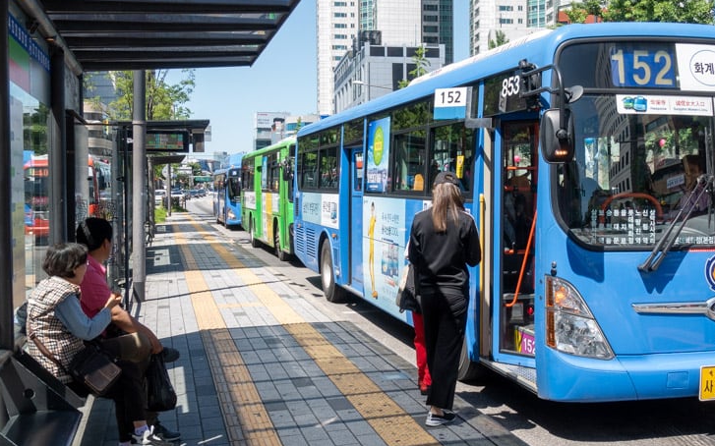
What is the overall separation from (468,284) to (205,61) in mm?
5527

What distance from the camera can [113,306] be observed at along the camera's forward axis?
5439 mm

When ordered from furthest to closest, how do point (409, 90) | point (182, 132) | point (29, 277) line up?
point (182, 132), point (409, 90), point (29, 277)

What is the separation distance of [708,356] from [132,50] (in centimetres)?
700

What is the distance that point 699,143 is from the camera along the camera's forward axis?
5.52 m

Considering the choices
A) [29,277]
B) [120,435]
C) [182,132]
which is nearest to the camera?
[120,435]

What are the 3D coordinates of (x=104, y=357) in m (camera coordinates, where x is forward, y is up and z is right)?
(5.13, -0.84, -1.57)

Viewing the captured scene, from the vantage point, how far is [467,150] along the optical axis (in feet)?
23.1

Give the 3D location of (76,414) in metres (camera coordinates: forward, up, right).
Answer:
(5.41, -1.25, -1.84)

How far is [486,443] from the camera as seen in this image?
5561mm

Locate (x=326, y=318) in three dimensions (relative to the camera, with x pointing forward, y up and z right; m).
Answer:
(10.89, -1.28, -0.42)

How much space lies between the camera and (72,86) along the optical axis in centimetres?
921

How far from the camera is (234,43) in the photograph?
9024 millimetres

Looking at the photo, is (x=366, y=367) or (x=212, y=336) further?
(x=212, y=336)

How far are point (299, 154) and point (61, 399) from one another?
10308 mm

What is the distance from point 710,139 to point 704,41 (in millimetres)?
728

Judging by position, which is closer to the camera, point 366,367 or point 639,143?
point 639,143

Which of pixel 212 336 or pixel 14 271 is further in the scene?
pixel 212 336

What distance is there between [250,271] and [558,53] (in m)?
12.3

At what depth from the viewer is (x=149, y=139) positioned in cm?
1388

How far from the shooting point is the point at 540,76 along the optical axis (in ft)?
18.6

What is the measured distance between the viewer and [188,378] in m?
7.64

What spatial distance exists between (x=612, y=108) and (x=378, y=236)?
456 centimetres
